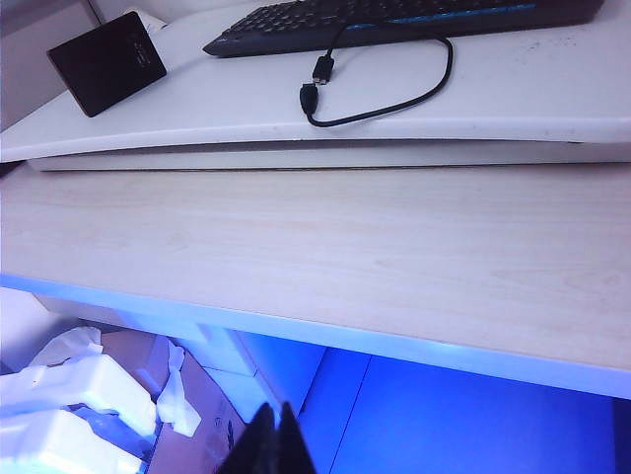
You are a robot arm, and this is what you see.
Along its longest axis, the portable hard drive measures twelve centimetres.
The distance from the camera to the keyboard is fifty-one centimetres.
The 3D distance between the portable hard drive at (108, 63) and the keyboard at (306, 25) comes to twenty-four centimetres.
